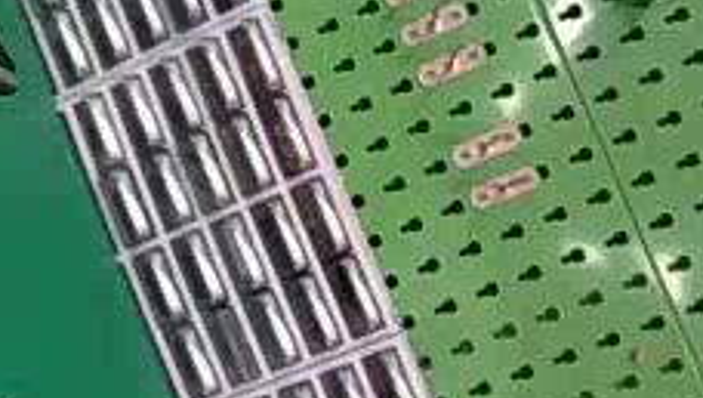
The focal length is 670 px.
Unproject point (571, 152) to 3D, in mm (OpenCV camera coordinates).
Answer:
(239, -49, 754)

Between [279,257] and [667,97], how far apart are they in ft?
1.50

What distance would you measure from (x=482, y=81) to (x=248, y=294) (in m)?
0.36

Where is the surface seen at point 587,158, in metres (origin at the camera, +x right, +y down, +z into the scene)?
(0.256, -0.042, 0.755)

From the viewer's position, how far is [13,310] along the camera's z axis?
0.46 m

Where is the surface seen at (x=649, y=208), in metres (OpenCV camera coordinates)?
(0.320, 0.012, 0.745)

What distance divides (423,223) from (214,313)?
10.49 inches

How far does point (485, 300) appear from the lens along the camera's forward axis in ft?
2.46

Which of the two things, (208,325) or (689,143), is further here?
(689,143)

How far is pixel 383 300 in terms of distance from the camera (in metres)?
0.61

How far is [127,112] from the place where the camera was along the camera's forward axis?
634 mm

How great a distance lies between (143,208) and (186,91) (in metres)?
0.12

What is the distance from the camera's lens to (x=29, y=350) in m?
0.46

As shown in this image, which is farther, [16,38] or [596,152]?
[596,152]

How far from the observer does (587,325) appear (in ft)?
2.43

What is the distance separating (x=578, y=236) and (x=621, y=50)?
0.21 metres

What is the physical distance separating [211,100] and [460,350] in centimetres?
38.9

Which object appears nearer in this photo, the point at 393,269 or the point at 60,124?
the point at 60,124

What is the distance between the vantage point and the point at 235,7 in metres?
0.64

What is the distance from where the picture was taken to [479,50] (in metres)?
0.77

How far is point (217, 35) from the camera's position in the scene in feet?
2.07
